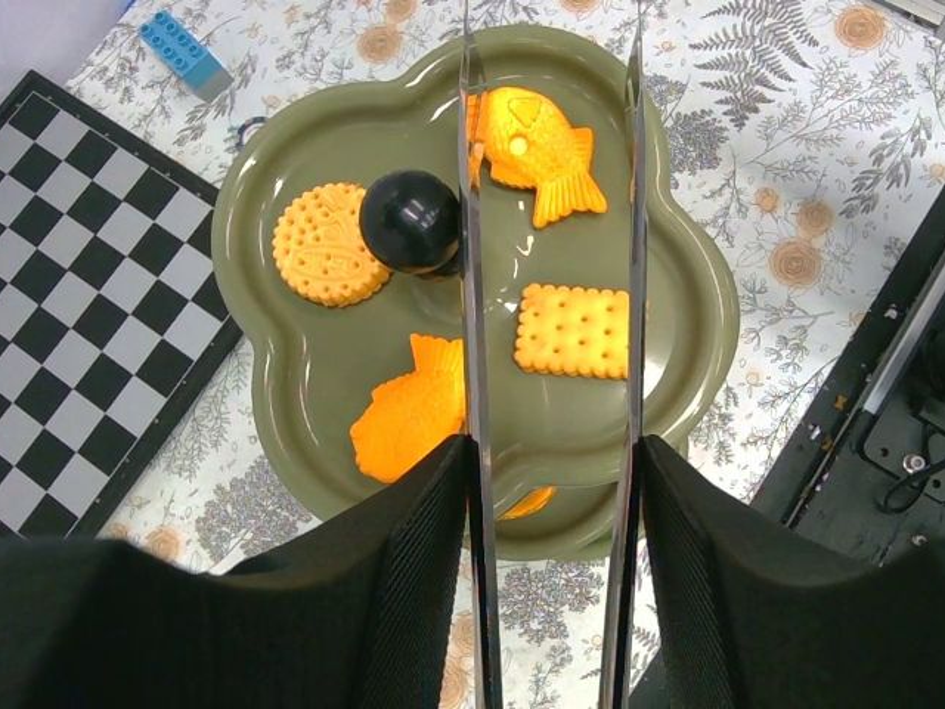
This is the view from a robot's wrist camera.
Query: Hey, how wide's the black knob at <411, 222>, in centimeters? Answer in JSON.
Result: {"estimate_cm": 2.7}
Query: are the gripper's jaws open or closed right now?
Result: they're open
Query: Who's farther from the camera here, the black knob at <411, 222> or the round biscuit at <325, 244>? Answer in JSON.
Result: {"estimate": "round biscuit"}
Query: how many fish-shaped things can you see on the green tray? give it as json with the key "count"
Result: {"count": 2}
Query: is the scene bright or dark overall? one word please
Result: bright
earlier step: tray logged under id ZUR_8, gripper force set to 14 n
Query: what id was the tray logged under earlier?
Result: the tray was logged under id ZUR_8.
